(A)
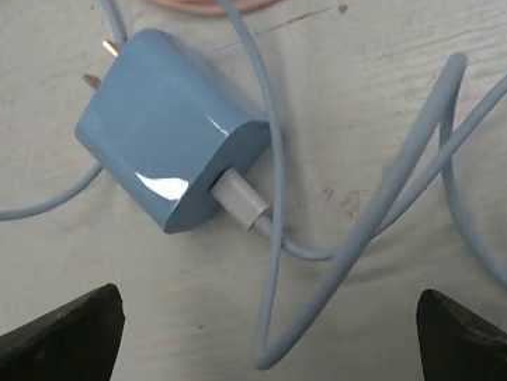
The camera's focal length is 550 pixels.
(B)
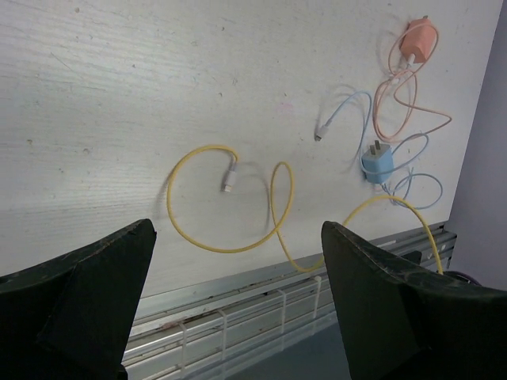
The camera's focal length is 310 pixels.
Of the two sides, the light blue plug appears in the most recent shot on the right.
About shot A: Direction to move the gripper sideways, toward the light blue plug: left.
